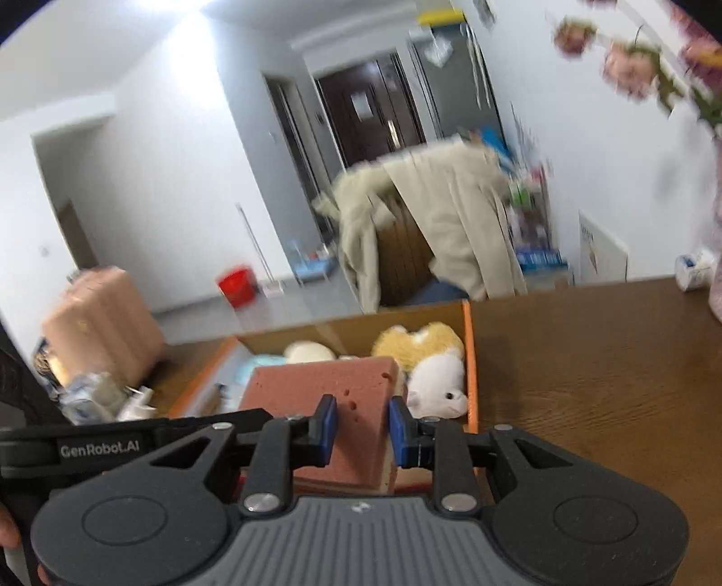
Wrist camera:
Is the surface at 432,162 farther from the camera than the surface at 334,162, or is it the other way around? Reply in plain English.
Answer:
Seen from the camera, of the surface at 432,162 and the surface at 334,162 the further one is the surface at 334,162.
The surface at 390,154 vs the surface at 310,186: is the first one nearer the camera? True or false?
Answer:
false
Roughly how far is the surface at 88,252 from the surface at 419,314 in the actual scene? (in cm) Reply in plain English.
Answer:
The real-world distance between the surface at 88,252 and the surface at 419,314 is approximately 482cm.
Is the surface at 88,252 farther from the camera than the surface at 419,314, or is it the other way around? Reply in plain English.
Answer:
Ranking the surface at 88,252 and the surface at 419,314 by depth, the farther comes out as the surface at 88,252.
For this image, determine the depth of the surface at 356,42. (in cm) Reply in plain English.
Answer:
The surface at 356,42 sits 314cm from the camera.
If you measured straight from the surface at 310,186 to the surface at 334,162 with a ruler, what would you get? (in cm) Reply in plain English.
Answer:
As the crow flies, the surface at 310,186 to the surface at 334,162 is 84cm.
